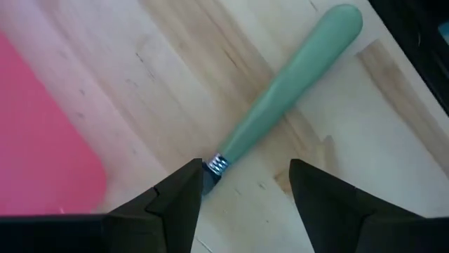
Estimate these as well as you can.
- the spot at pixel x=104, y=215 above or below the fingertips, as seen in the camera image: below
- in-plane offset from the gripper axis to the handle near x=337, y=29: 4.1 cm right, 6.3 cm up
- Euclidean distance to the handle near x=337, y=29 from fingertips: 7.7 cm
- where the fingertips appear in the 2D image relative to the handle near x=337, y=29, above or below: below
